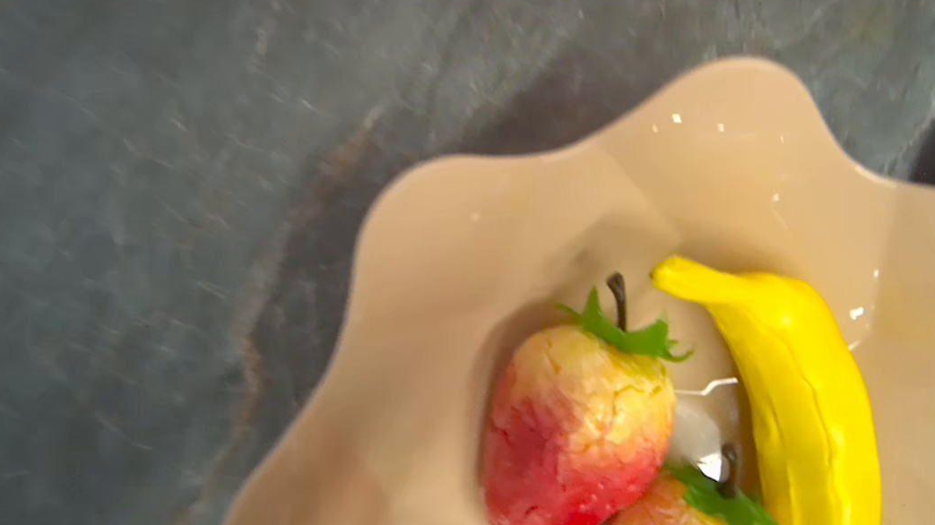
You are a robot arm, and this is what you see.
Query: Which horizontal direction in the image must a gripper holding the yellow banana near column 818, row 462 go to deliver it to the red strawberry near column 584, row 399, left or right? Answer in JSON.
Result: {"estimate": "left"}
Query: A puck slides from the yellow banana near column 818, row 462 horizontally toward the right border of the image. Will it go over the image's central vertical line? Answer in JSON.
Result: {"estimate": "no"}
